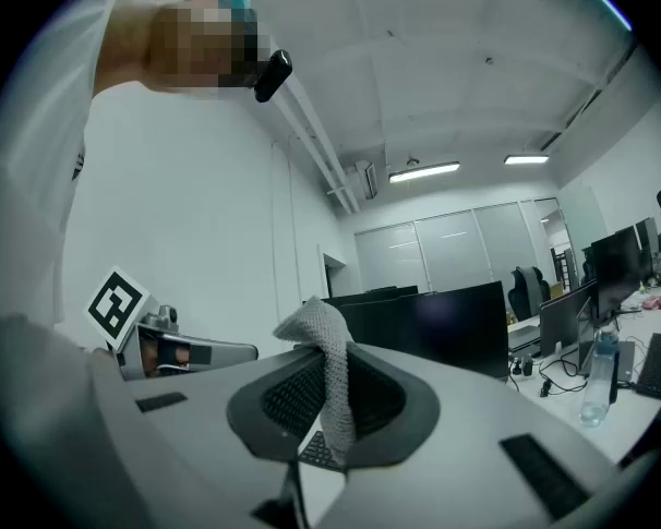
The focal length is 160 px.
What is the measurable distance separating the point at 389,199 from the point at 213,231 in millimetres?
3189

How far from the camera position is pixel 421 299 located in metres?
0.47

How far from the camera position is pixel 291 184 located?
1.69 m

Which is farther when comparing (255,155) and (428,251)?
(428,251)

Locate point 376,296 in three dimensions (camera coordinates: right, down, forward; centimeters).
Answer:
(23.4, 16.0, 80.9)

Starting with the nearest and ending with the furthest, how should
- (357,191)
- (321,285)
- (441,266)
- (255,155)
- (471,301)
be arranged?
(471,301) < (255,155) < (321,285) < (441,266) < (357,191)

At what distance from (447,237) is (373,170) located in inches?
70.50

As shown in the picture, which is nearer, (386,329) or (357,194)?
(386,329)

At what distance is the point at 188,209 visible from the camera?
2.040ft

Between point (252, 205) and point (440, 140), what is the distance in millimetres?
3403

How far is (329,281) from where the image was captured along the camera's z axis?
3.24 metres

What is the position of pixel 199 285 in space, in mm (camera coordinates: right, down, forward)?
(-594, 93, 633)

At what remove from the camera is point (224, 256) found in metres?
0.80

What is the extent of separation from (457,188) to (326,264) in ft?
9.90

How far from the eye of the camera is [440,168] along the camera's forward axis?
2027 millimetres

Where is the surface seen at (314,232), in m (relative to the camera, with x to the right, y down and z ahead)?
(-0.199, -0.397, 2.043)

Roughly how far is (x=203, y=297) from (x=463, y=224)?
3.70 m

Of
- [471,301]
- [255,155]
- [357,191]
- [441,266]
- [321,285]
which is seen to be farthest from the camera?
[357,191]

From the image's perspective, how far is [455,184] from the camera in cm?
265.4

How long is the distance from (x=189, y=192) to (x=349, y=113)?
2.40 metres

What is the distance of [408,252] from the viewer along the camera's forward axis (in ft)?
9.38

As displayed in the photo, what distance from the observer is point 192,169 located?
64.1 centimetres

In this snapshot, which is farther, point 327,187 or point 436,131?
point 327,187
